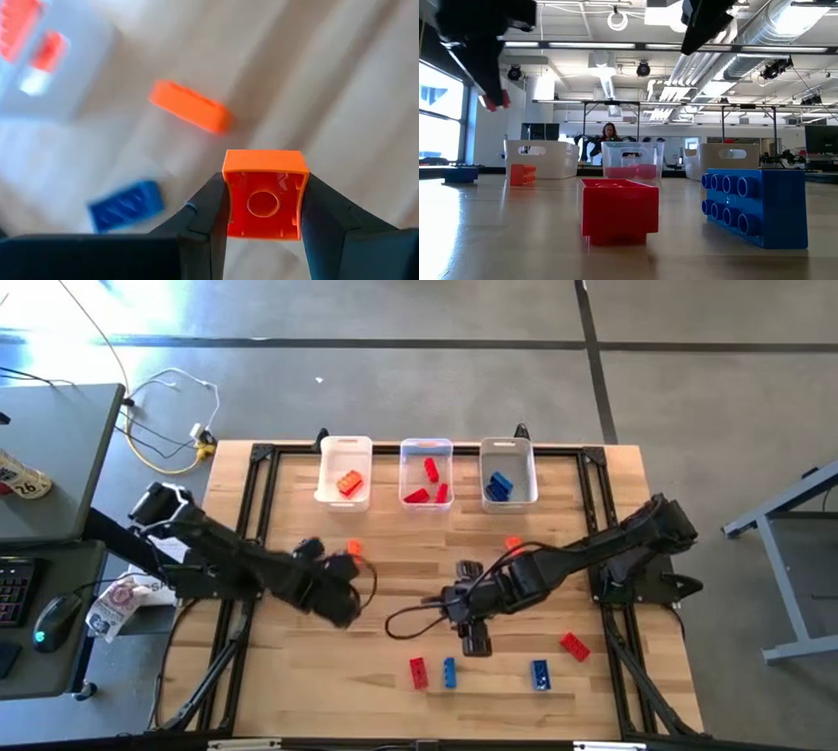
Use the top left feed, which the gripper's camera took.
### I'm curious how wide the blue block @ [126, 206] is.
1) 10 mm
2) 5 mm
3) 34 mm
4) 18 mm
3

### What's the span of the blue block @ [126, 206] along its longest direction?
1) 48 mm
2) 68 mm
2

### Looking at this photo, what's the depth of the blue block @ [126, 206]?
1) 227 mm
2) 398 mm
1

